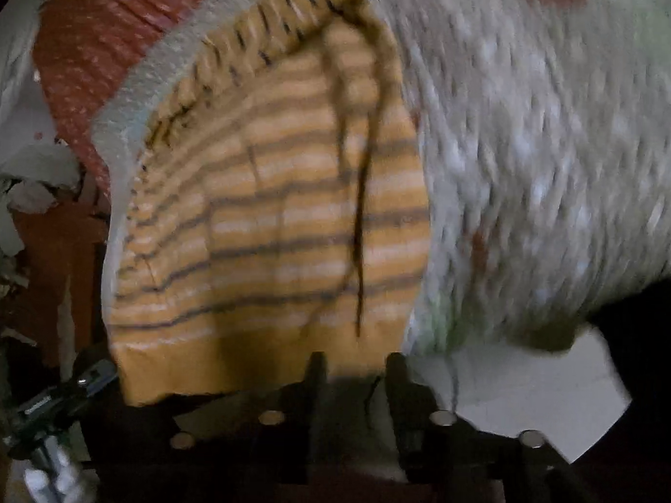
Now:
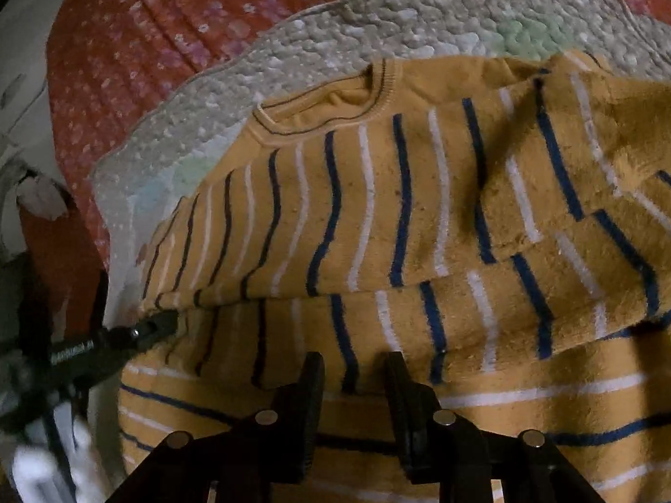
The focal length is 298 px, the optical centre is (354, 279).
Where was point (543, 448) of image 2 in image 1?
on the gripper
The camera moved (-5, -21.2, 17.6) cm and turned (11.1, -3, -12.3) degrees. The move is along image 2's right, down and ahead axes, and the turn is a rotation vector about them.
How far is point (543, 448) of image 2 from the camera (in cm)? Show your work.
In image 1: it moves with the camera, so can't triangulate
Depth ≈ 5.9 cm
